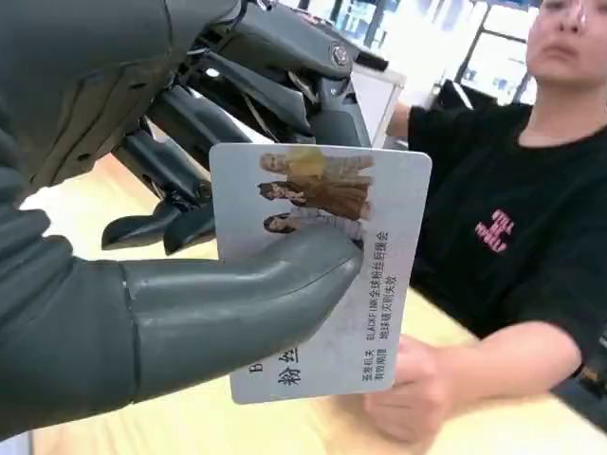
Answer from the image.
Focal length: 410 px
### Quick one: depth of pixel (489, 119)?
Roughly 65.9 centimeters.

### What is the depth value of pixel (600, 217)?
It's 51.2 centimeters away.

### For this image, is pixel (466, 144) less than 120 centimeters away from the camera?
yes

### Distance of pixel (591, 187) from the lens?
Roughly 53.3 centimeters.

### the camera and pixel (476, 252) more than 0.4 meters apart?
yes

